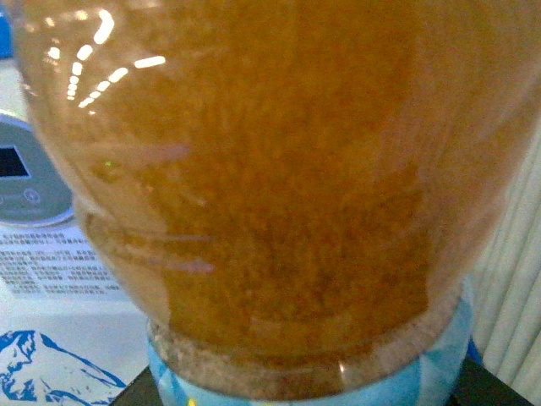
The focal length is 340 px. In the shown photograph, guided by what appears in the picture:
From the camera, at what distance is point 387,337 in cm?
8.3

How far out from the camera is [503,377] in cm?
44.5

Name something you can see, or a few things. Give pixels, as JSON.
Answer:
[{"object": "clear drink bottle", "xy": [270, 169]}, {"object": "mountain graphic", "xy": [42, 363]}]
